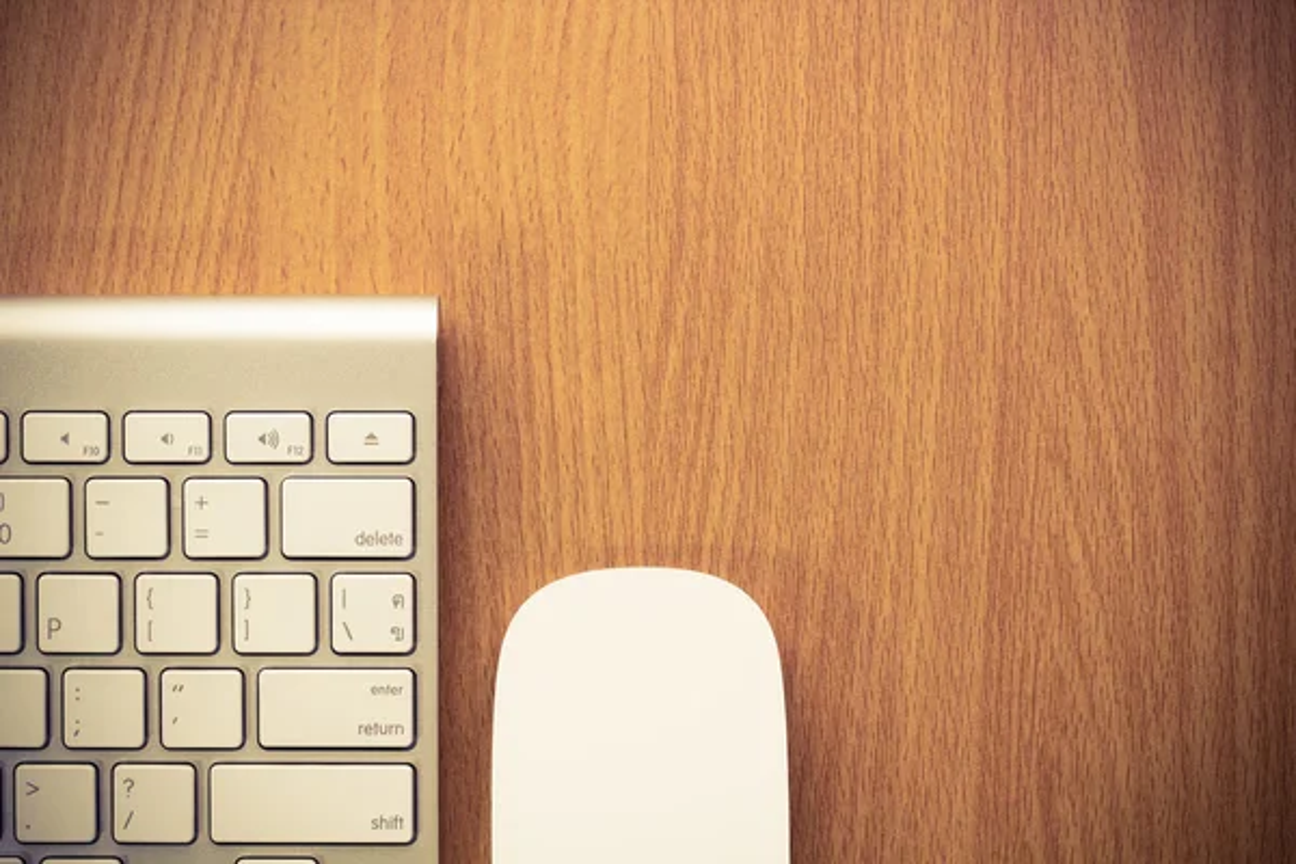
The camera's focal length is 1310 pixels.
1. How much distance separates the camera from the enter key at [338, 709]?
The enter key at [338, 709] sits about 260 mm away.
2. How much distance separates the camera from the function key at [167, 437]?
The function key at [167, 437] sits about 259 mm away.
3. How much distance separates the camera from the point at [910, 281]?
The point at [910, 281] sits about 278 mm away.
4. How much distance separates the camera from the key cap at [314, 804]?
The key cap at [314, 804] sits about 260 mm away.
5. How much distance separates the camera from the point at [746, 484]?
The point at [746, 484] sits about 276 mm away.
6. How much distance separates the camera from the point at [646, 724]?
The point at [646, 724] sits about 257 mm away.
